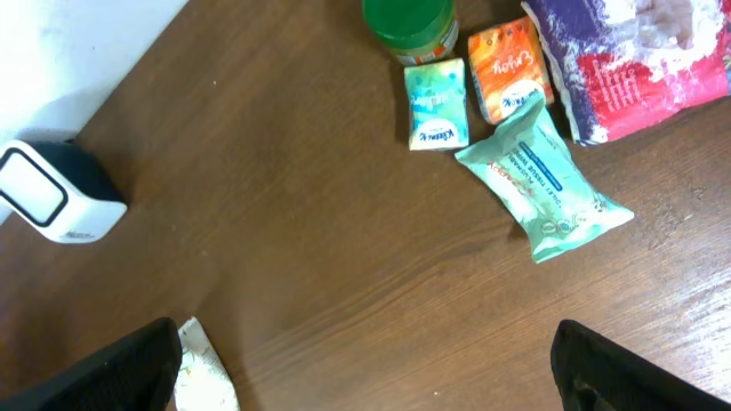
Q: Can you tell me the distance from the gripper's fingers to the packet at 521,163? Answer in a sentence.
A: Measured at the fingertips, my distance to the packet at 521,163 is 0.246 m.
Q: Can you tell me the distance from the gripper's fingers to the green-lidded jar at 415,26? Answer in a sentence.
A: Measured at the fingertips, my distance to the green-lidded jar at 415,26 is 0.243 m.
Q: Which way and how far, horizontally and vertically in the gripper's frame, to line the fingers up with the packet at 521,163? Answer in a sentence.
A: In the end effector's frame, pointing the fingers straight at the packet at 521,163 calls for a shift of 0.125 m to the right and 0.022 m down.
